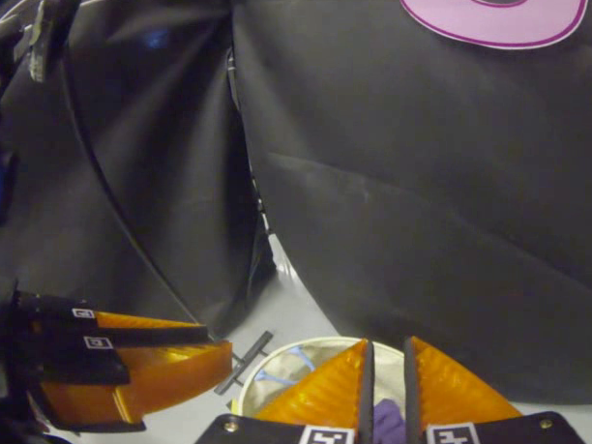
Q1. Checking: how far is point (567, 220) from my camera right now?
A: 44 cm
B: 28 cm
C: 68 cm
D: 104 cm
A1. B

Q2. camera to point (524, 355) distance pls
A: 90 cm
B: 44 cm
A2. B

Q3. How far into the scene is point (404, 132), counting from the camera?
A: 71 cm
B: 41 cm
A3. B

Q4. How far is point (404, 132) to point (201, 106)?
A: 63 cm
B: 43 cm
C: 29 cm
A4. B

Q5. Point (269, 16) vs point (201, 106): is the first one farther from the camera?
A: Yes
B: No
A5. B

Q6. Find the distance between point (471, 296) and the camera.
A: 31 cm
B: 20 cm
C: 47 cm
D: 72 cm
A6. C

